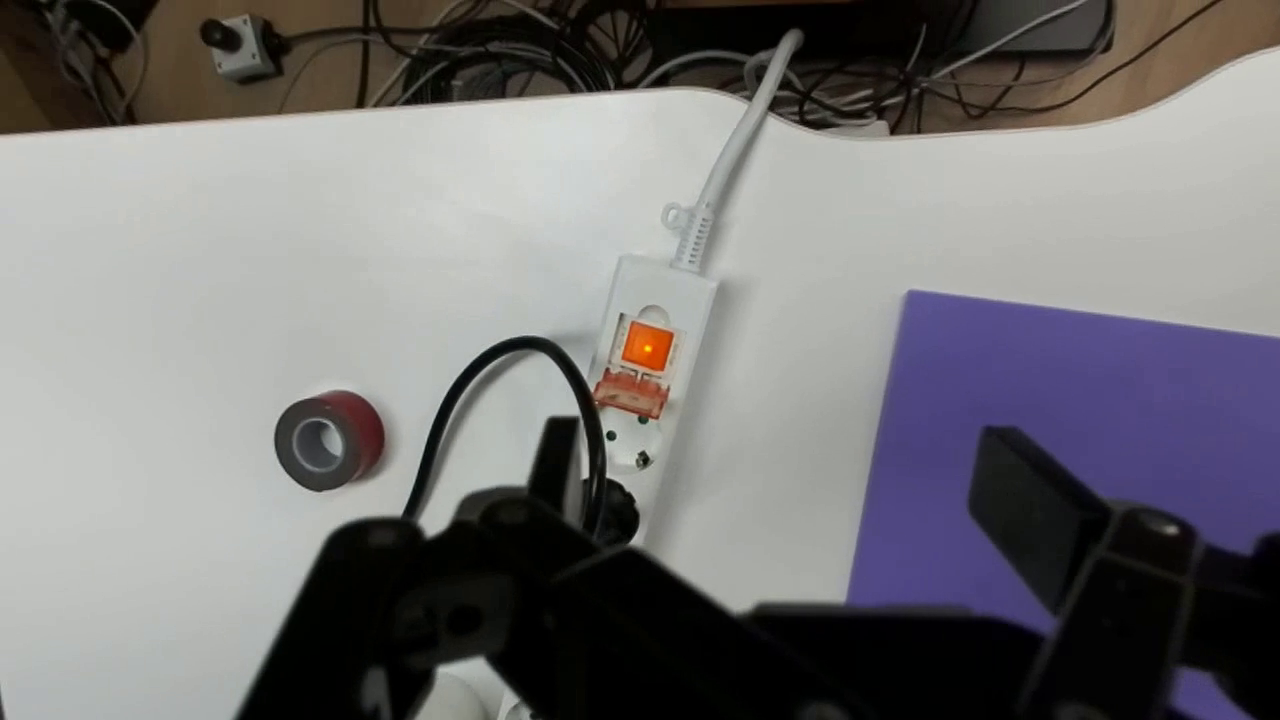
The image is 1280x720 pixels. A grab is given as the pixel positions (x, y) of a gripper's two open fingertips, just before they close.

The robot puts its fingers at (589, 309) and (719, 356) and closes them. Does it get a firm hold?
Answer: Yes

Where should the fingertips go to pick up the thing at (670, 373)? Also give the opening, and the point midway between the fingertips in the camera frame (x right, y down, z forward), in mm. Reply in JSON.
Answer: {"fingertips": [[554, 405], [693, 447]], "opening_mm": 73, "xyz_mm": [-10, 32, 367]}

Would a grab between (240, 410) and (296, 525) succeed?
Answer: No

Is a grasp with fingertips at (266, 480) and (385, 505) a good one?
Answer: No

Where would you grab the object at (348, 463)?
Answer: [[305, 378], [364, 494]]

